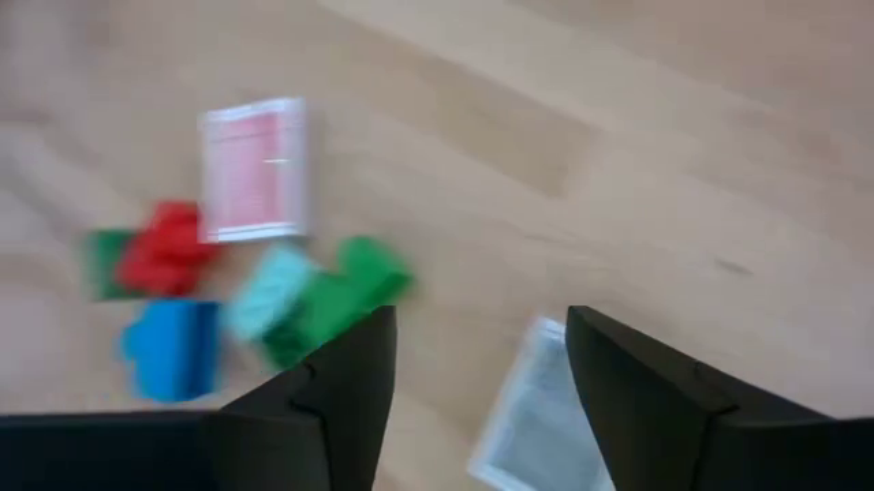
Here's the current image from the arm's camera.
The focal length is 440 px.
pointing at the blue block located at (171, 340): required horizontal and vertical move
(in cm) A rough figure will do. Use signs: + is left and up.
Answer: (+18, -10)
